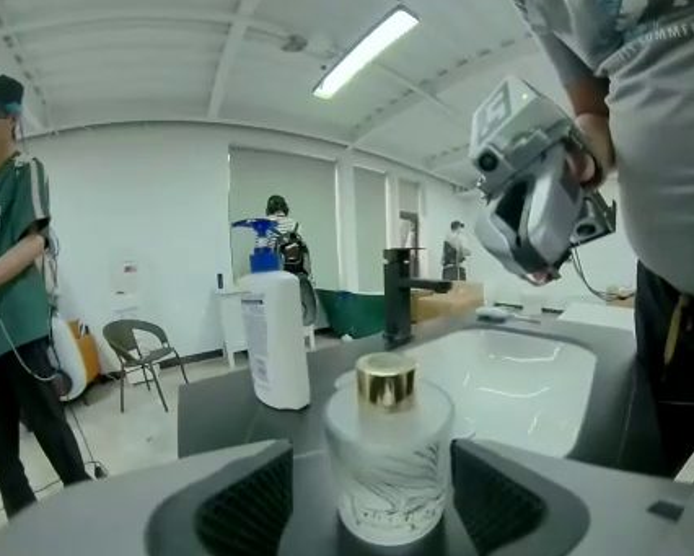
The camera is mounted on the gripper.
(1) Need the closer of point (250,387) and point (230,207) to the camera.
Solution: I'd say point (250,387).
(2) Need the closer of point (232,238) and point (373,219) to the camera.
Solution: I'd say point (232,238).
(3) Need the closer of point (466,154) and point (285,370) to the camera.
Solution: I'd say point (285,370).
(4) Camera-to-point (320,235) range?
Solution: It's roughly 345 cm from the lens.
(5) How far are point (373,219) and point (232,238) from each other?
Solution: Just about 217 cm.
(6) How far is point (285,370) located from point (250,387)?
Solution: I'd say 10 cm.
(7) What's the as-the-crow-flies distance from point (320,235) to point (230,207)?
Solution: My estimate is 121 cm.
